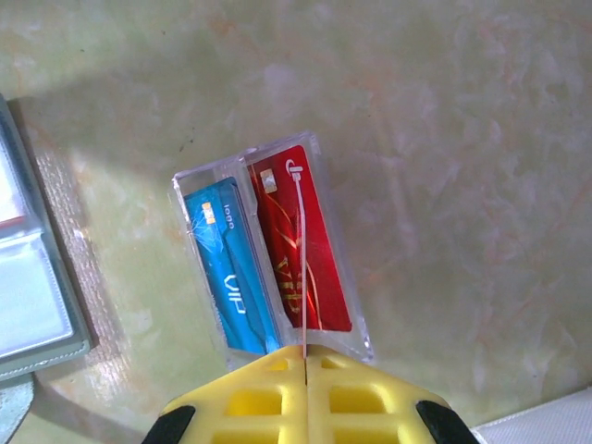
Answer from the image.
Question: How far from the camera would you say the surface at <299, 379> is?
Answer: roughly 72 millimetres

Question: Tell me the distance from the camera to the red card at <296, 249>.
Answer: roughly 168 millimetres

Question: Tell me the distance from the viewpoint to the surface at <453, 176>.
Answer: roughly 216 millimetres

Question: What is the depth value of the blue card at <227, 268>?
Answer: roughly 184 millimetres

